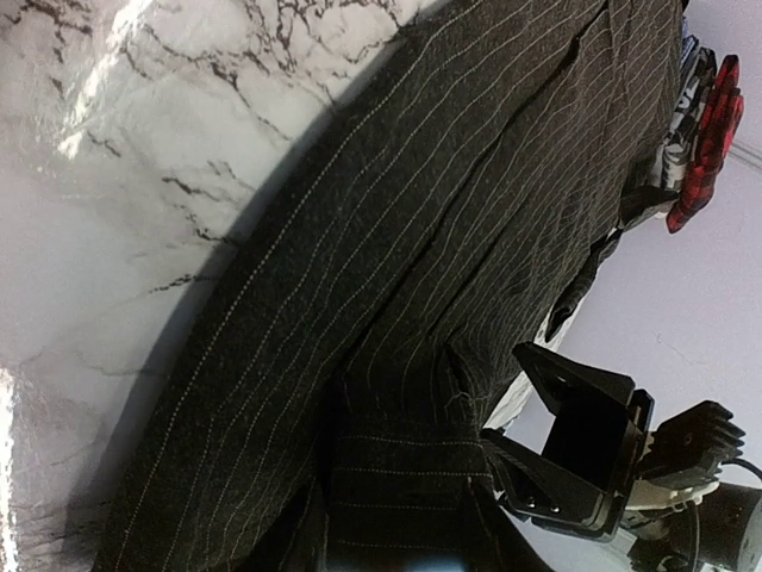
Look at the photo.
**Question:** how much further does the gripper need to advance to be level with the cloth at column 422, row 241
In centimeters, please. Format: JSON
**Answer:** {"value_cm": 6.4}

